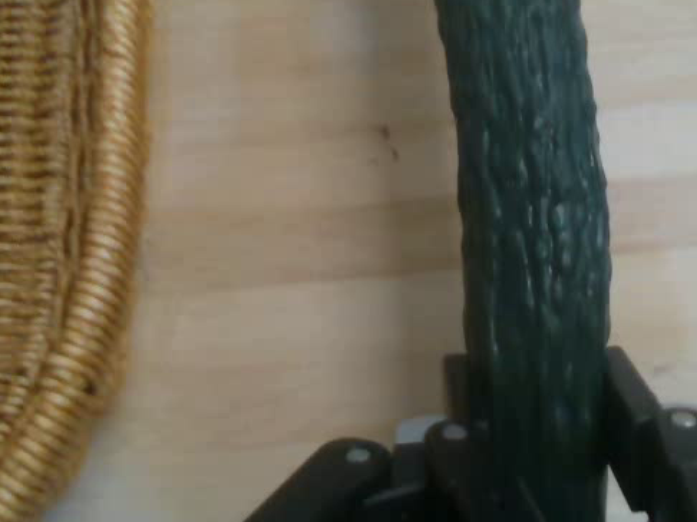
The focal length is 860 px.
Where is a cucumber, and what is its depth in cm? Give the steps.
Pixel: (532, 204)
Edges: (463, 229), (606, 215)
Span in pixels = √((606 − 463)² + (229 − 215)²) = 144 px
True span ≈ 2.8 cm
Depth = focal length × true span ÷ span in pixels = 860 × 2.8 ÷ 144 = 16.7 cm
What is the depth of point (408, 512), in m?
0.13
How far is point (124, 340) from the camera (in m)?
0.24
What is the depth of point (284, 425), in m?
0.25
